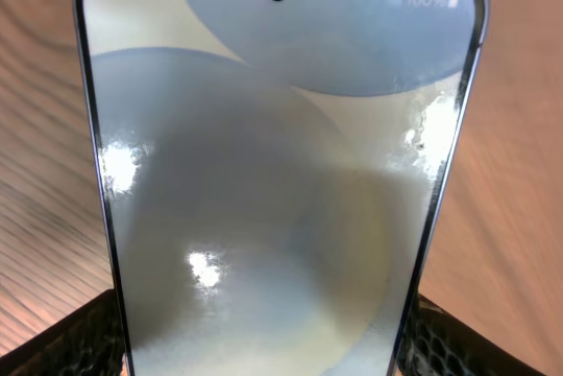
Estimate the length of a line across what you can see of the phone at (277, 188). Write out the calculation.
Actual size ≈ 7.6 cm
Opposite edges: (99, 188), (443, 188)
Apparent size = 443 - 99 = 344 px
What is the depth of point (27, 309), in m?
0.169
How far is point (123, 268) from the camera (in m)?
0.083
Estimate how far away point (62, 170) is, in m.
0.146
